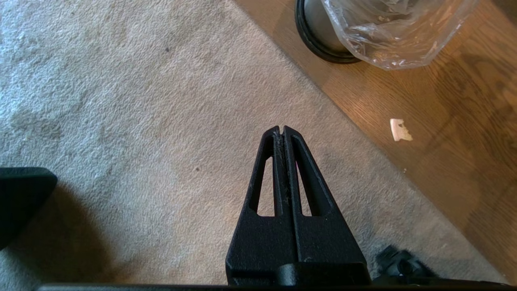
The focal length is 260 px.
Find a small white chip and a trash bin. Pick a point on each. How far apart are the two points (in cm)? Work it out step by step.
Small white chip: pixel (399, 130), depth ≈ 61.9 cm
Trash bin: pixel (319, 28), depth ≈ 53.5 cm
Gap across the image ≈ 29.1 cm
Depth gap = 61.9 − 53.5 = 8.4 cm
Straight-line distance = √(gap across the image² + depth gap²) = √(29.1² + 8.4²) = 30.3 cm
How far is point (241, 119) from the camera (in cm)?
61.0
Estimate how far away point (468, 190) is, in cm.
63.1
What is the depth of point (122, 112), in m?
0.60
